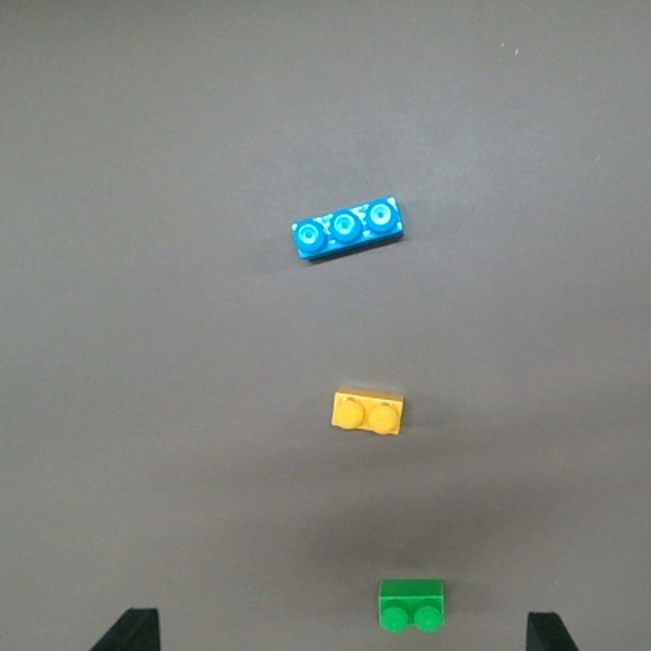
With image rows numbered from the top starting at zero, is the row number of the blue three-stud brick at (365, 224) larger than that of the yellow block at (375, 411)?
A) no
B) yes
A

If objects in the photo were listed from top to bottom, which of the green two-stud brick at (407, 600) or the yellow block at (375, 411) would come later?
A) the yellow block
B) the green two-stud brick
B

